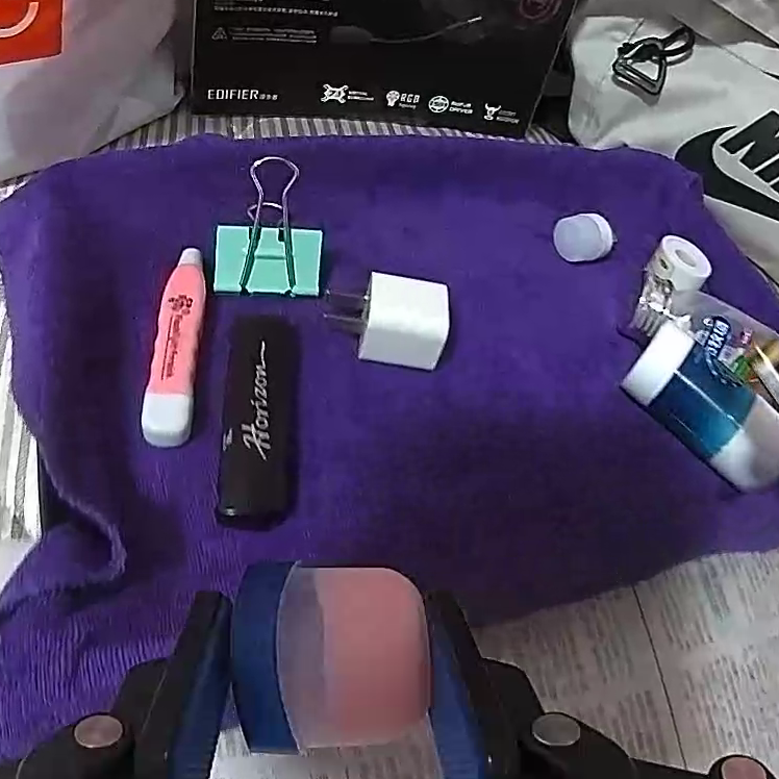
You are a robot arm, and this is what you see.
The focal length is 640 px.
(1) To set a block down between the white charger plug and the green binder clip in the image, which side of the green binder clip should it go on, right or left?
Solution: right
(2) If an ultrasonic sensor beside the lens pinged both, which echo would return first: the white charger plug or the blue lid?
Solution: the blue lid
